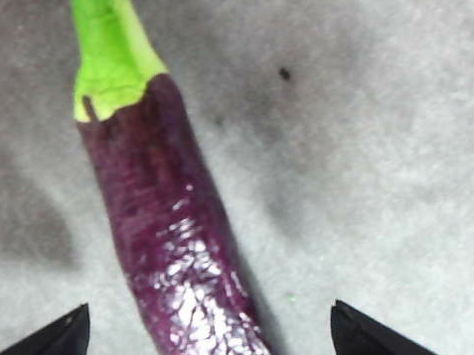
Would you say the end effector should go up or down, in its camera view, to point directly at the eggplant at [188, 286]? Answer in JSON. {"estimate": "up"}
Need the left-right offset of the eggplant at [188, 286] wrt the fingertips. [millimetres] Answer in JSON. Use signs: + is right. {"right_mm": -6}
